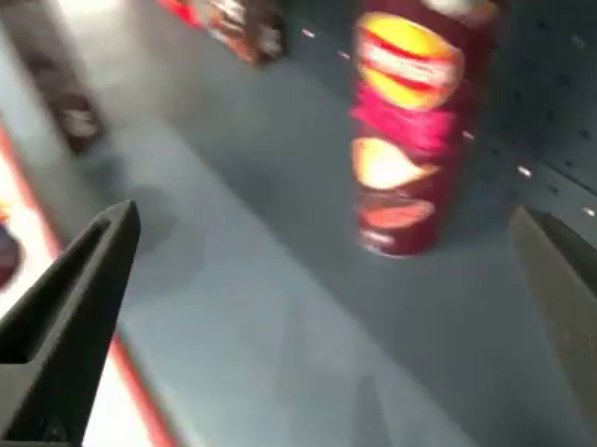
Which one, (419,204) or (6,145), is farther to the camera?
(6,145)

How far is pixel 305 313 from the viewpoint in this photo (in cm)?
35.3

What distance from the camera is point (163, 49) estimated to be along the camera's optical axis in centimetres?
59.2

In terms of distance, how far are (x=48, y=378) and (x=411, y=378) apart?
0.282 m

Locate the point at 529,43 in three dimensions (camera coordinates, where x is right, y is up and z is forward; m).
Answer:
(0.146, 0.114, 0.308)

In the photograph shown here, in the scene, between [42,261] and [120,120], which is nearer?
[42,261]

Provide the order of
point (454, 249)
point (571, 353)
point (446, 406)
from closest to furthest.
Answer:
1. point (571, 353)
2. point (446, 406)
3. point (454, 249)

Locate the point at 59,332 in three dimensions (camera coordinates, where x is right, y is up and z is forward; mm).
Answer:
(-39, -18, 78)

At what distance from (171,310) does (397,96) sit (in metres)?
0.223

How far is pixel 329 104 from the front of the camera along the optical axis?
0.501 m

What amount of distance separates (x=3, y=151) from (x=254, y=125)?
0.260 m

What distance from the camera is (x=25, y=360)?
79 millimetres

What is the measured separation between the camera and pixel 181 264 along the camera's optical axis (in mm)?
387

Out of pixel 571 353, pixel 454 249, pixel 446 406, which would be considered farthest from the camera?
pixel 454 249

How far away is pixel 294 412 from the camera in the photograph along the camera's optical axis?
1.013 ft

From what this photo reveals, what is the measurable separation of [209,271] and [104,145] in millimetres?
200

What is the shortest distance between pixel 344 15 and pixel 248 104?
137 millimetres

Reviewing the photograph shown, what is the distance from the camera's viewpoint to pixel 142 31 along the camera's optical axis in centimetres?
62.1

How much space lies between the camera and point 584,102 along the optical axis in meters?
0.299

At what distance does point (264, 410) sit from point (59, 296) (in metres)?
0.246

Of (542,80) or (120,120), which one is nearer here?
(542,80)

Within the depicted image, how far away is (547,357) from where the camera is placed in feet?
1.059

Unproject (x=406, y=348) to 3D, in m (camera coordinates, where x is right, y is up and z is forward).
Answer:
(0.075, -0.086, 0.332)
